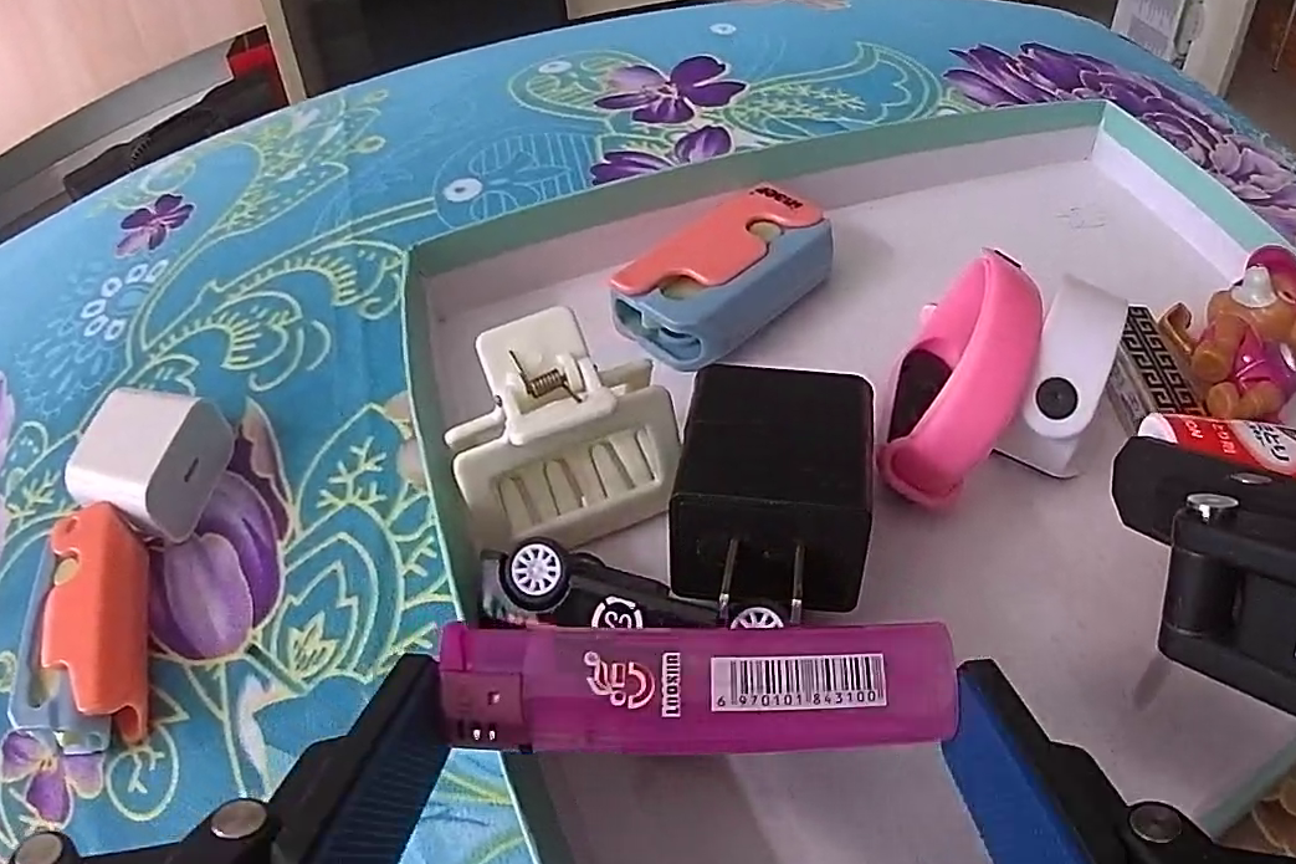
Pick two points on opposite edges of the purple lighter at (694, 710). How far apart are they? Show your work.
Real span: about 1.9 cm
Edge pixels: (694, 629), (695, 755)
Span in pixels = sqrt((695 - 694)^2 + (755 - 629)^2) = 126 px
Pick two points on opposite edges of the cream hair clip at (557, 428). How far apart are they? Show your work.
Real span: about 5.0 cm
Edge pixels: (451, 460), (669, 395)
Span in pixels = sqrt((669 - 451)^2 + (460 - 395)^2) = 227 px
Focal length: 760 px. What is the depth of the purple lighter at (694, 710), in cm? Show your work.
Distance from the camera = focal length * real span / span in pixels = 760 * 1.9 / 126 = 11.5 cm
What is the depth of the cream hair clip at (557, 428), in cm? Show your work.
Distance from the camera = focal length * real span / span in pixels = 760 * 5.0 / 227 = 16.7 cm
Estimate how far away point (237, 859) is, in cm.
6.2
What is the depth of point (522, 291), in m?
0.239
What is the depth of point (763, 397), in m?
0.166
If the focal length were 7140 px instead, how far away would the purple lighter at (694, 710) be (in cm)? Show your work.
Distance from the camera = focal length * real span / span in pixels = 7140 * 1.9 / 126 = 107.7 cm
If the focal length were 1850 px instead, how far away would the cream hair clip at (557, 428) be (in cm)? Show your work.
Distance from the camera = focal length * real span / span in pixels = 1850 * 5.0 / 227 = 40.7 cm
